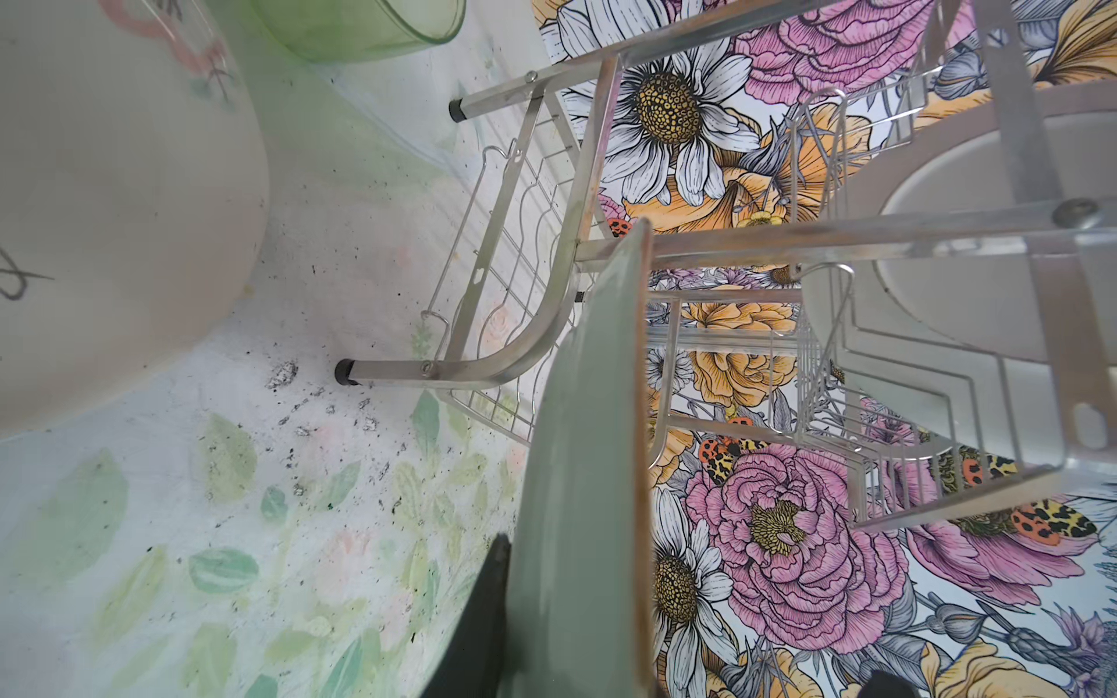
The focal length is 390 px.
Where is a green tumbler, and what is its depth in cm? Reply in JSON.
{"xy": [331, 30], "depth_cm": 18.9}
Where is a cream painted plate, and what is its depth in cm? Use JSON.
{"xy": [134, 163], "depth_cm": 16.5}
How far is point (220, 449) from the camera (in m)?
0.197
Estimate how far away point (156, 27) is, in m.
0.160
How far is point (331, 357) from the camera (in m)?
0.248
